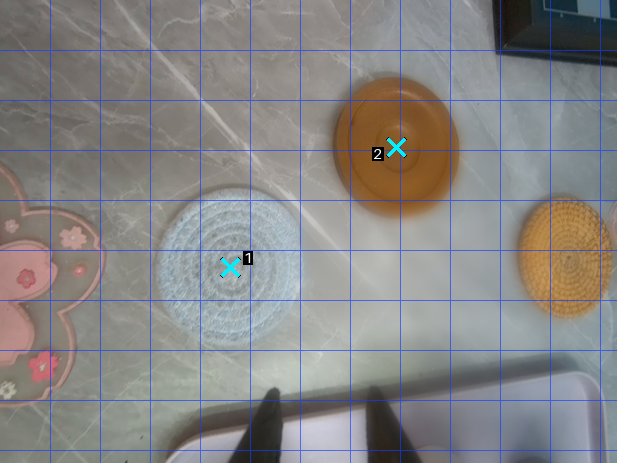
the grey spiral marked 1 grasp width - 10 cm.
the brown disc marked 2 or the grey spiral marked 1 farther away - The brown disc.
